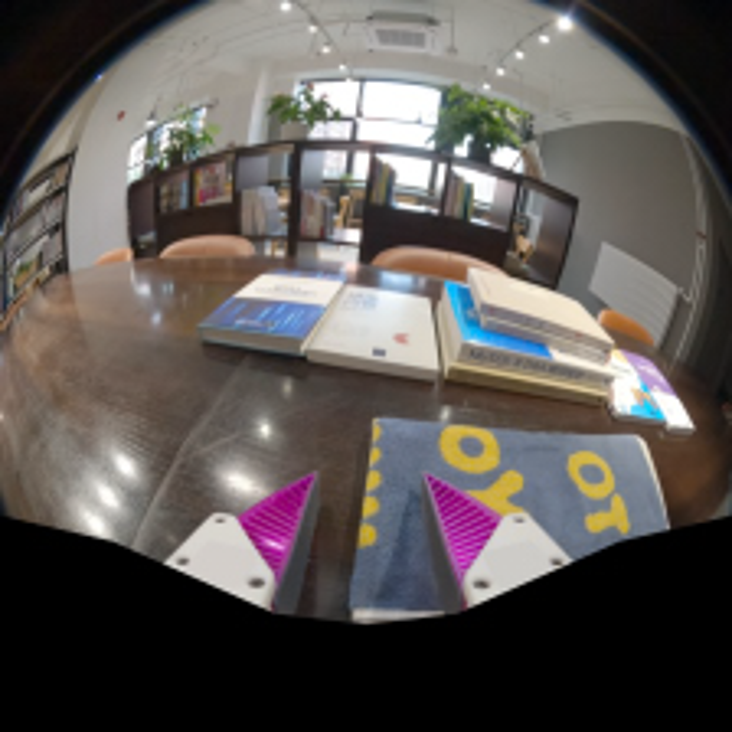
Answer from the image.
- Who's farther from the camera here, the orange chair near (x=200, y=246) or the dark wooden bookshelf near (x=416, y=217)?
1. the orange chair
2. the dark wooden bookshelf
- 2.
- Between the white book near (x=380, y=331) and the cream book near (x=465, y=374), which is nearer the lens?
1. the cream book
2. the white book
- 1.
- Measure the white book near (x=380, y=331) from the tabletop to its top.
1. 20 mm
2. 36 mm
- 1.
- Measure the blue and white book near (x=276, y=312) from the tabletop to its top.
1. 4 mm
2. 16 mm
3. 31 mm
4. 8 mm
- 3.
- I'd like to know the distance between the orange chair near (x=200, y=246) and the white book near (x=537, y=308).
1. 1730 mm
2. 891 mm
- 2.
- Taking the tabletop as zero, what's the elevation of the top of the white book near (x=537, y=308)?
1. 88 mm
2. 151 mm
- 1.
